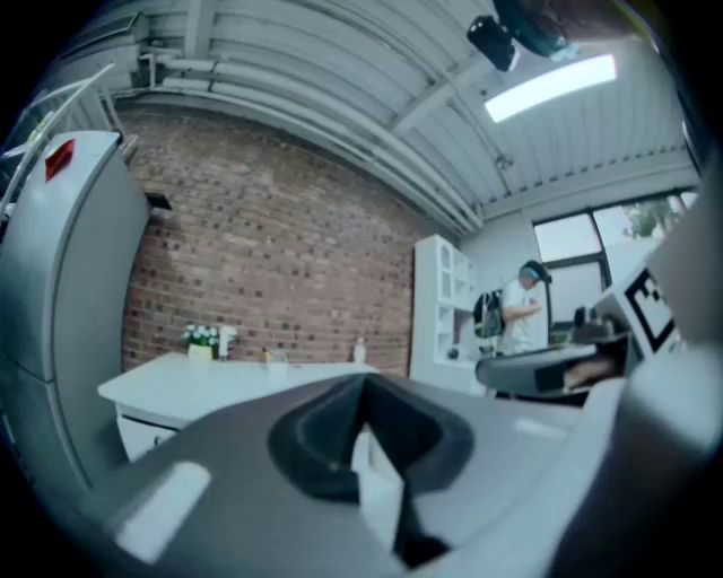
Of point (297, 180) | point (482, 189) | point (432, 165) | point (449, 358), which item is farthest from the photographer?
point (482, 189)

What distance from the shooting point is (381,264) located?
1.448 meters

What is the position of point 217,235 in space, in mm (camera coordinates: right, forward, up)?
(-831, 782, 312)

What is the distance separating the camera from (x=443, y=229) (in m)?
2.214

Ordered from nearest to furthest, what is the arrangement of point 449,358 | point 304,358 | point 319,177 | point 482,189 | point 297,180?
point 304,358, point 297,180, point 319,177, point 449,358, point 482,189

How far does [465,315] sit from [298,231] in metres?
2.060

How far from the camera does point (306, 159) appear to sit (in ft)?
3.756

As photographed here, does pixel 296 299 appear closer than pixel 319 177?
Yes

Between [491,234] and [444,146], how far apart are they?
55.31 inches

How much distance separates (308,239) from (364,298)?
593 mm

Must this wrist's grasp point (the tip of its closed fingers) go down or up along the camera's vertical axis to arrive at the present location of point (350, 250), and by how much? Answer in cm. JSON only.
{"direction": "up", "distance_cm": 35.7}

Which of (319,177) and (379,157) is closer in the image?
(319,177)

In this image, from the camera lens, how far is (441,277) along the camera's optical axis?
142.9 centimetres

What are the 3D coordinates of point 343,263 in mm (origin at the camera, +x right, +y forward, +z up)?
(-135, 1241, 191)

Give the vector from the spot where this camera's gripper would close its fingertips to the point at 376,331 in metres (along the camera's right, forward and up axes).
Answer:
(0.109, 1.232, -0.285)

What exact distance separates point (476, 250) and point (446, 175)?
1141mm

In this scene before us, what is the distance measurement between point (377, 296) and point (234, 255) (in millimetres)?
1053

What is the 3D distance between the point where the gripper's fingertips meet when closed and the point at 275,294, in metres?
0.991

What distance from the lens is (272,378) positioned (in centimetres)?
66.1

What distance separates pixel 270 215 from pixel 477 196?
265.0 centimetres

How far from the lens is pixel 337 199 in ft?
4.154

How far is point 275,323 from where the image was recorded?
930 millimetres

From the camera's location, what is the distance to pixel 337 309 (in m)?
1.171

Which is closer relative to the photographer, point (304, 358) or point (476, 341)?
point (304, 358)

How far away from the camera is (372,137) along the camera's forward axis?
133.4cm

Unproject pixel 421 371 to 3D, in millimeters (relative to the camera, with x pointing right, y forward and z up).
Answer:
(510, 1331, -708)

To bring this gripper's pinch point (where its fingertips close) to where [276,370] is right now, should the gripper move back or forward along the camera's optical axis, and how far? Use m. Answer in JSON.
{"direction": "forward", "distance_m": 0.599}
